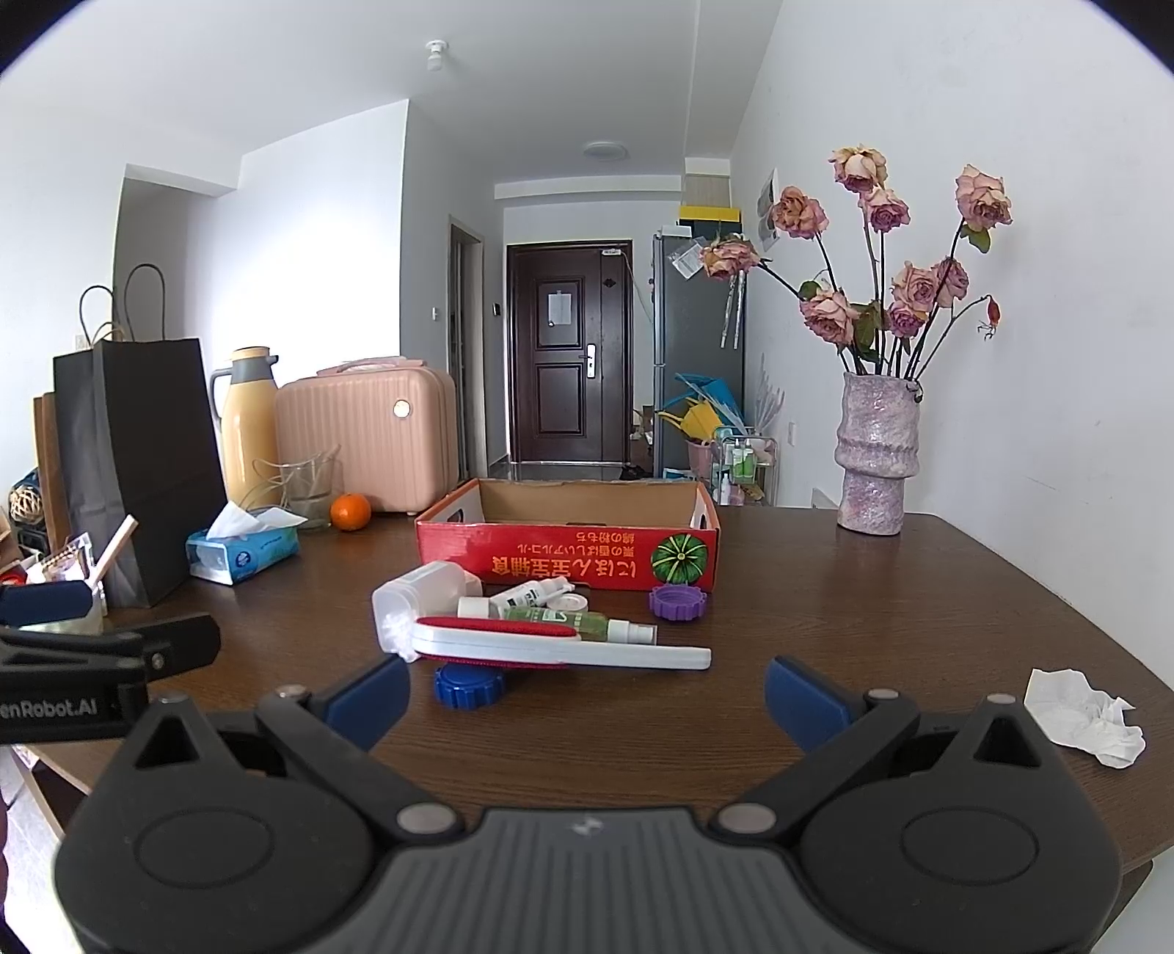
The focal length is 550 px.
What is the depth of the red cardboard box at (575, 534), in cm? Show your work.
Physical span ~ 32.3 cm
Opposite edges: (417, 533), (718, 536)
Apparent span = sqrt((718 - 417)**2 + (536 - 533)**2) = 301 px
Distance from the camera = focal length * physical span / apparent span = 550 * 32.3 / 301 = 59.0 cm
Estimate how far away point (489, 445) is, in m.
4.67
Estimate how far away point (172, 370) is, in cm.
56.1
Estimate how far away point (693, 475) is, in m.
3.10
